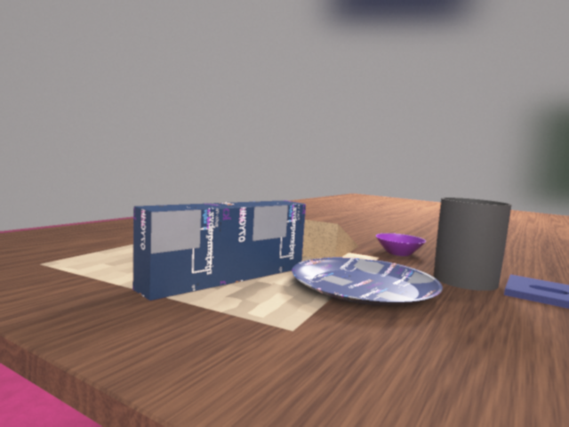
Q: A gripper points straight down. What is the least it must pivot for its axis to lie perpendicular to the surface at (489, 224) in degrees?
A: Around 90 degrees
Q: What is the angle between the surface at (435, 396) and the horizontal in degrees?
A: Around 0 degrees
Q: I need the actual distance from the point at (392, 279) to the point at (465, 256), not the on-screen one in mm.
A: Around 104 millimetres
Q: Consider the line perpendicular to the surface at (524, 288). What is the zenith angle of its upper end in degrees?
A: Around 2 degrees
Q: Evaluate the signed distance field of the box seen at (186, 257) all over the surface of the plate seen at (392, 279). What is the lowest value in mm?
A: Around 12 millimetres
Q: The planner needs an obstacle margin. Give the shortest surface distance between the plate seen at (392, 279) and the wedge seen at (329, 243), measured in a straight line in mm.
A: Around 39 millimetres
